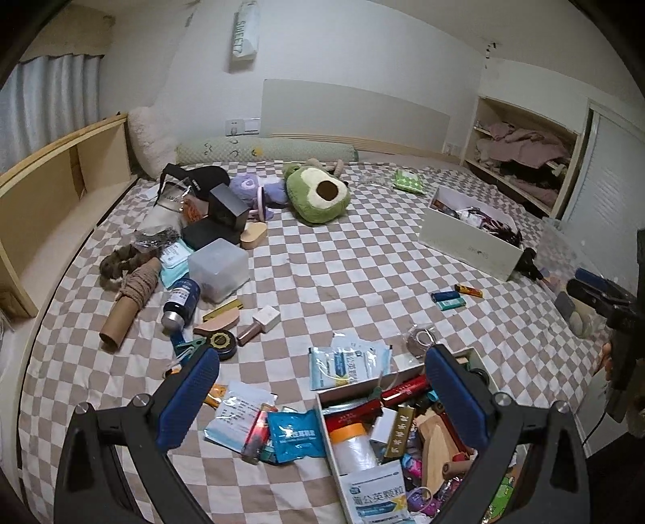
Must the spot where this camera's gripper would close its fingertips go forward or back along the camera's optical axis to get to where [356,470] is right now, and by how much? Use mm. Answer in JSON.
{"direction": "forward", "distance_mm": 74}

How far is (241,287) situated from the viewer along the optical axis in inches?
18.48

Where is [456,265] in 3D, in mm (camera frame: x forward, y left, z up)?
(608, -376, 29)

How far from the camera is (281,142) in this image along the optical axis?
105.3cm

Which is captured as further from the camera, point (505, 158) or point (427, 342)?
point (505, 158)

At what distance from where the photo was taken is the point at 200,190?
21.78 inches

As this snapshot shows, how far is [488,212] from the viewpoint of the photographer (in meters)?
0.708

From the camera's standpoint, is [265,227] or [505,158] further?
[505,158]

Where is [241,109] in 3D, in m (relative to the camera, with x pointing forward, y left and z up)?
(0.958, 0.381, 0.809)

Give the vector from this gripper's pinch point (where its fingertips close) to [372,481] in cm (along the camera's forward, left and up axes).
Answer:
(5.9, -5.6, -18.2)

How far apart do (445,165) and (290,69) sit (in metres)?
1.095

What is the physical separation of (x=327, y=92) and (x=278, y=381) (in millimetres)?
1275

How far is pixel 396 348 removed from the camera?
39.0 cm

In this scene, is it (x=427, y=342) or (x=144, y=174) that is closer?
(x=427, y=342)

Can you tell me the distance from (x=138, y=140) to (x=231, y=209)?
0.620m

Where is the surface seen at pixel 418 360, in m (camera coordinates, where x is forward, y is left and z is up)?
(0.374, -0.165, -0.140)

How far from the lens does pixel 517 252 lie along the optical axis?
1.667ft

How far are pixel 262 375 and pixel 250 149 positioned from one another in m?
1.020

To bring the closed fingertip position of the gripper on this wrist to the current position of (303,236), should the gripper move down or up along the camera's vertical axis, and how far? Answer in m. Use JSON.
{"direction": "up", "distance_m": 0.134}

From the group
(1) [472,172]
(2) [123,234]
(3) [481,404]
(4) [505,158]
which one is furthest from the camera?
(1) [472,172]

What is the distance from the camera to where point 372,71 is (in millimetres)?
948

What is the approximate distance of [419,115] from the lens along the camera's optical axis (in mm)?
1176

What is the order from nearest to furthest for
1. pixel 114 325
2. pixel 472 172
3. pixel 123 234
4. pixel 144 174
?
1. pixel 114 325
2. pixel 123 234
3. pixel 144 174
4. pixel 472 172

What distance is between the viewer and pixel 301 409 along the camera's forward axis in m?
0.296

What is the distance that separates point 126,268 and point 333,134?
118.3 centimetres

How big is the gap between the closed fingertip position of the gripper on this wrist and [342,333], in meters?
0.285

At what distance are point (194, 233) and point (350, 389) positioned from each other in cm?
45.2
